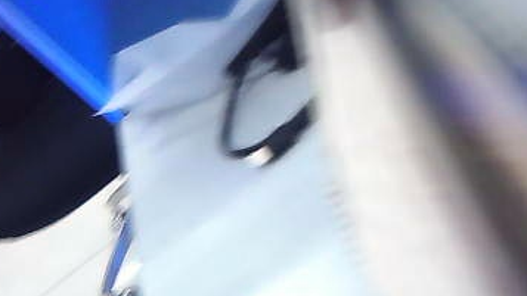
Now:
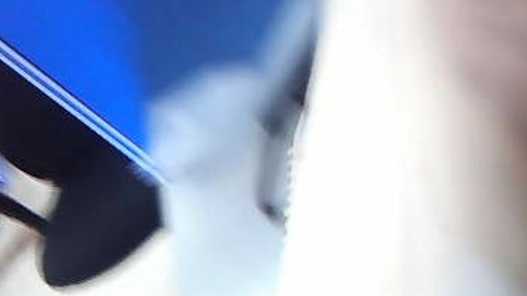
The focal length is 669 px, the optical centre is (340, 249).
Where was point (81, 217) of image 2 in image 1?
[19, 172]
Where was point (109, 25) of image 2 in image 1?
out of view
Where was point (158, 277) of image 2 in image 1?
[94, 241]
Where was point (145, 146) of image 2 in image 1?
[107, 89]
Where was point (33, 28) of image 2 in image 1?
out of view
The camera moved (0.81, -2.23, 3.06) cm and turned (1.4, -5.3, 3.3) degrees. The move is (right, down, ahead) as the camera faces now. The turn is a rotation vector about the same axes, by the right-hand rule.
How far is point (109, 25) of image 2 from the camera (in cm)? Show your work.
Match in image 1: out of view, so can't triangulate
Depth by eye ≈ 41.2 cm
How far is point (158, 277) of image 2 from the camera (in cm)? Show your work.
Match in image 1: (94, 241)
Lens distortion: small
Without the rotation = (94, 241) rotated by (-1.4, 5.3, -3.3) degrees = (162, 269)
Parallax in y = 269 - 277 = -8 px, too small to triangulate
Depth by eye ≈ 215.0 cm
